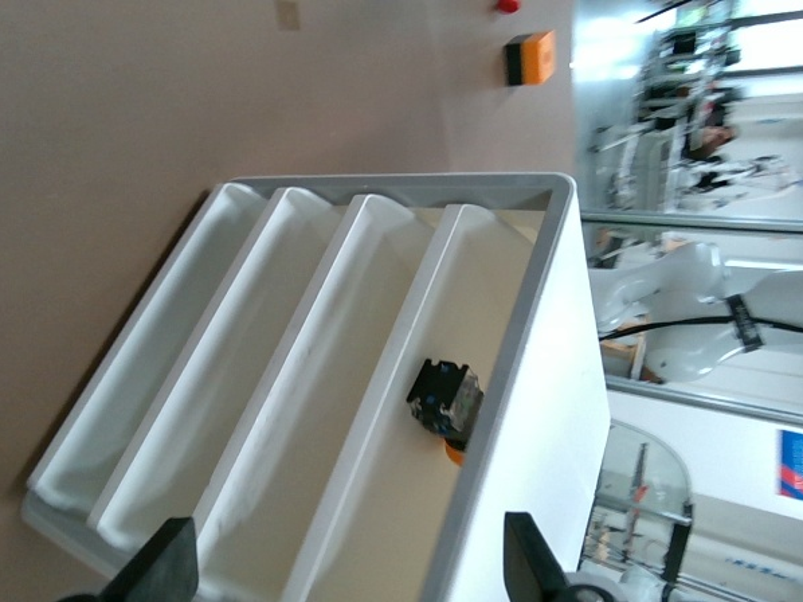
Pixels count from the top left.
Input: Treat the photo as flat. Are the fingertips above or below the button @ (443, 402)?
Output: below
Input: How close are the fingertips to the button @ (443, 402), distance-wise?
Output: 5.7 inches
